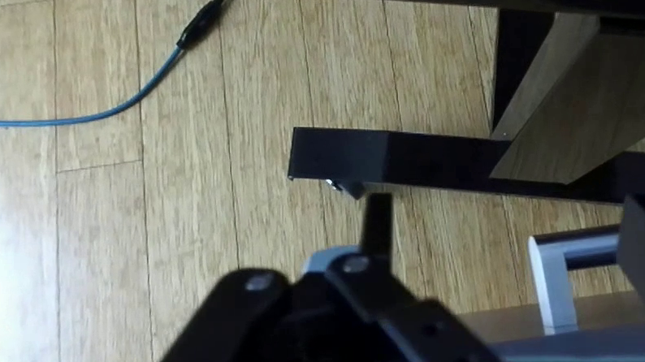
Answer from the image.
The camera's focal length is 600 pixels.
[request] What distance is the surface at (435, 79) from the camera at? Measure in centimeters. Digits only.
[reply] 97.2
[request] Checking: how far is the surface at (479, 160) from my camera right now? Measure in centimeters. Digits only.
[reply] 80.2
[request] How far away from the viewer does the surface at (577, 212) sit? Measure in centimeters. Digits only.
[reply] 87.7
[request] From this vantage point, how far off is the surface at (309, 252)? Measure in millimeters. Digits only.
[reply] 953
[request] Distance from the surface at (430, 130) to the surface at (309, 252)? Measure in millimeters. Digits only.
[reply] 275
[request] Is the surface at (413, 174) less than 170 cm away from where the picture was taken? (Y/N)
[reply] Y.
